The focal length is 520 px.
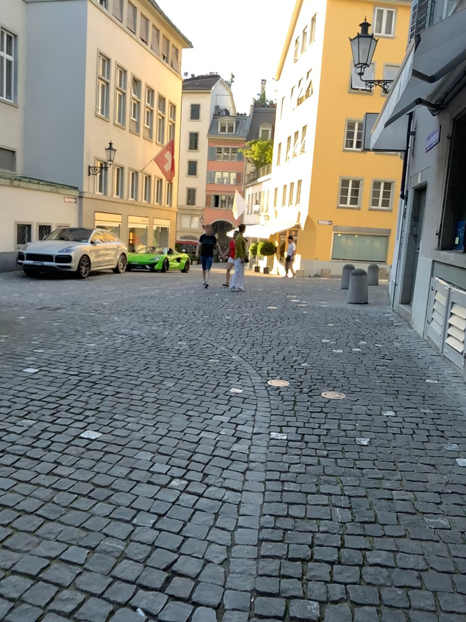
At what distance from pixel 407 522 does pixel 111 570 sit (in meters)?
1.29

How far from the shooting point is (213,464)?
112 inches

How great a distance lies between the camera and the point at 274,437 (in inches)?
129

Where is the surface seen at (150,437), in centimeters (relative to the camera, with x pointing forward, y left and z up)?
(313, 49, -80)

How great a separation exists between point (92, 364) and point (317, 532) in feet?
9.53

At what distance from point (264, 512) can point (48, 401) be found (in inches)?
74.0

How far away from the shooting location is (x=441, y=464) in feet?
9.48

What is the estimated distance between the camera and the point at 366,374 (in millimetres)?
4715

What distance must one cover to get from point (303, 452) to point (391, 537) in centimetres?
90

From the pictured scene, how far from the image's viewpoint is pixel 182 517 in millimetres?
2301

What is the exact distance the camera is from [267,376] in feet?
15.1

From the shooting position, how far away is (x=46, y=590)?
179 cm

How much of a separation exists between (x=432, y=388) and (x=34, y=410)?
309 cm

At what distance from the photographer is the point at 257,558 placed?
204 centimetres

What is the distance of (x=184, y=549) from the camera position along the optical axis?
6.83 ft

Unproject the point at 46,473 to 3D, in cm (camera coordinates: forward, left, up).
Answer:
(257, 92, -84)

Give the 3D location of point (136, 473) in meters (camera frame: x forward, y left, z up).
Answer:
(2.66, 0.49, -0.87)
